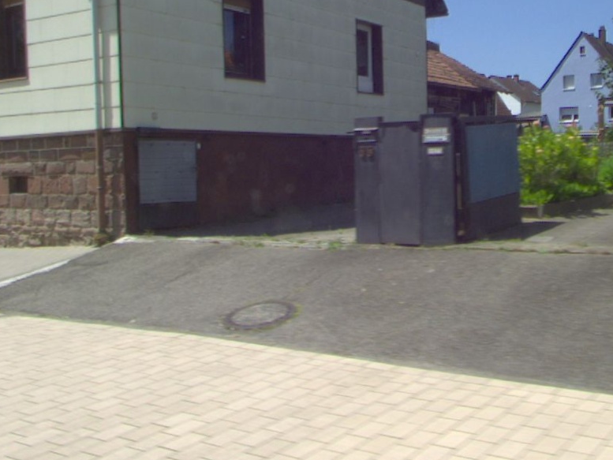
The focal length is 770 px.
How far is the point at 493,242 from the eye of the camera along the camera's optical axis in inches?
331

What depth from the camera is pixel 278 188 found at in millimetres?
14109

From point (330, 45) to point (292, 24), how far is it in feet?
4.12

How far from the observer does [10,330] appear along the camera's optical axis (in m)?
7.50

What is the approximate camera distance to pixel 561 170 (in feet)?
33.2

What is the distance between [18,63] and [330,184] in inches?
236

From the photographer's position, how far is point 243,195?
13.4 m

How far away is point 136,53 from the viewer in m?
11.5

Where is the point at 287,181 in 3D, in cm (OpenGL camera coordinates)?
(-33, 88, -1433)

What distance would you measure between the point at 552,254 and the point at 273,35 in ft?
25.5

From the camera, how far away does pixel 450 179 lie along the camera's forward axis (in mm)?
8388

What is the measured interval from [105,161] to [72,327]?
4496 millimetres

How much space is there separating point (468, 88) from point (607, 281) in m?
24.0

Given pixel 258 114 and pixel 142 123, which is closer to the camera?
pixel 142 123

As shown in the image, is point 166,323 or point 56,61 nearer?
point 166,323

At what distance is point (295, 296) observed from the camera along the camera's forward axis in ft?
25.1

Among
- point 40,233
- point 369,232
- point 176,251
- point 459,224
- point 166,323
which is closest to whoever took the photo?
point 166,323

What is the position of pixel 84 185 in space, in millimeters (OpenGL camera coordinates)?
(-3347, 653, -12079)

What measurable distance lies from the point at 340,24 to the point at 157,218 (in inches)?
236

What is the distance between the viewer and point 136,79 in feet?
37.6

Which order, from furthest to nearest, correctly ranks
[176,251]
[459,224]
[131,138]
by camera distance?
[131,138]
[176,251]
[459,224]

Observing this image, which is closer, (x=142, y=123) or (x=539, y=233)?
(x=539, y=233)

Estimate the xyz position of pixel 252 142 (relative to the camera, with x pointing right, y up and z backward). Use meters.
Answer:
(-0.91, 1.47, -13.55)
